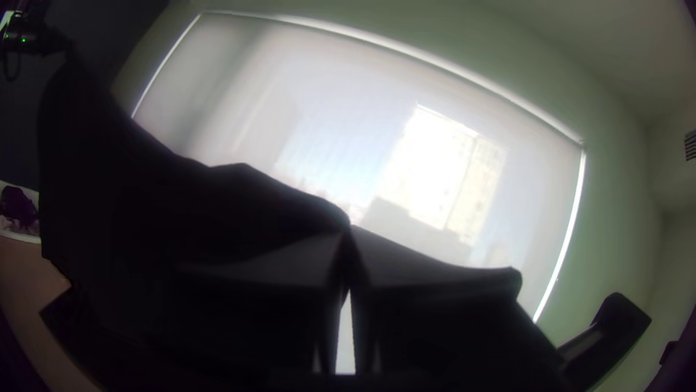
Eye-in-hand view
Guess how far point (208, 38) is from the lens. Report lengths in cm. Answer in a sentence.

Seen from the camera, point (208, 38) lies at a depth of 95.1cm.

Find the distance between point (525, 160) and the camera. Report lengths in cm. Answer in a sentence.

The distance from the camera to point (525, 160) is 65.2cm.

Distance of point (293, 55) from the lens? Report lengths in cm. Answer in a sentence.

The camera's distance to point (293, 55) comes out to 83.5cm.

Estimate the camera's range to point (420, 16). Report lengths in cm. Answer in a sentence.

The depth at point (420, 16) is 79.3cm.

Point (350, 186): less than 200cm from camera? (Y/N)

Y

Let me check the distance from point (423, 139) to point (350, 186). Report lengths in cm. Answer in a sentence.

The real-world distance between point (423, 139) and point (350, 186) is approximately 25.2cm.

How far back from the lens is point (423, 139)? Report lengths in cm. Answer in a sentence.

The estimated depth of point (423, 139) from the camera is 70.4cm.

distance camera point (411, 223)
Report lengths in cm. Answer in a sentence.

From where the picture was taken, point (411, 223) is about 65.0cm away.

